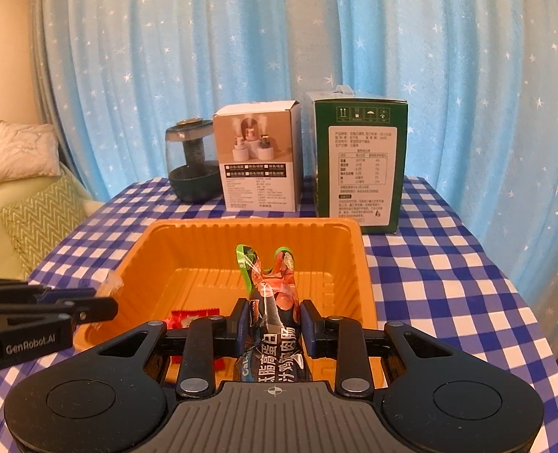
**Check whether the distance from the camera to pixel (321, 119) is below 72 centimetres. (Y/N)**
Y

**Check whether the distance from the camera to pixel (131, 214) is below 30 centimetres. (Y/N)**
N

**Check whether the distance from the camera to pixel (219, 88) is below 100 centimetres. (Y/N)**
Y

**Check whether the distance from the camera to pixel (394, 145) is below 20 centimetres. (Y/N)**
N

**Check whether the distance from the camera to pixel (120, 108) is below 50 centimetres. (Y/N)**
N

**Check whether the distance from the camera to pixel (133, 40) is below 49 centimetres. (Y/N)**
N

